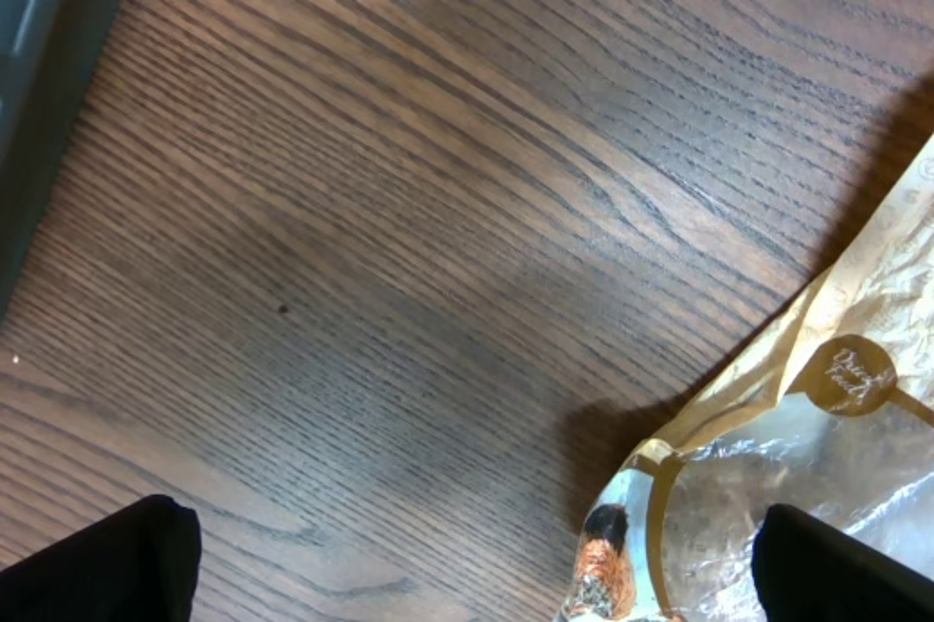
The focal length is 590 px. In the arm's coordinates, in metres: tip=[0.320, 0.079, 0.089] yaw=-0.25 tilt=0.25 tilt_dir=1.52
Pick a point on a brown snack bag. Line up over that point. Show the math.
Brown snack bag: pixel (861, 423)
Going straight down, the gripper lands at: (483, 365)
Error right in the image: about 0.105 m
Error up in the image: about -0.006 m
Image right, in the arm's axes = (cos(yaw), sin(yaw)) = (cos(-0.25), sin(-0.25)) = (0.969, -0.247)
Image up, in the arm's axes = (-sin(yaw), cos(yaw)) = (0.247, 0.969)
Move = error right * image right + error up * image up = 0.105 * (0.969, -0.247) + (-0.006) * (0.247, 0.969) = (0.100, -0.032) m
New position = tip + move = (0.320, 0.079) + (0.100, -0.032) = (0.420, 0.047) m
Length of the move = sqrt(0.100^2 + (-0.032)^2) = 0.105 m
Lined up to begin with (within 0.02 m)? 0.105 >= 0.02, so no
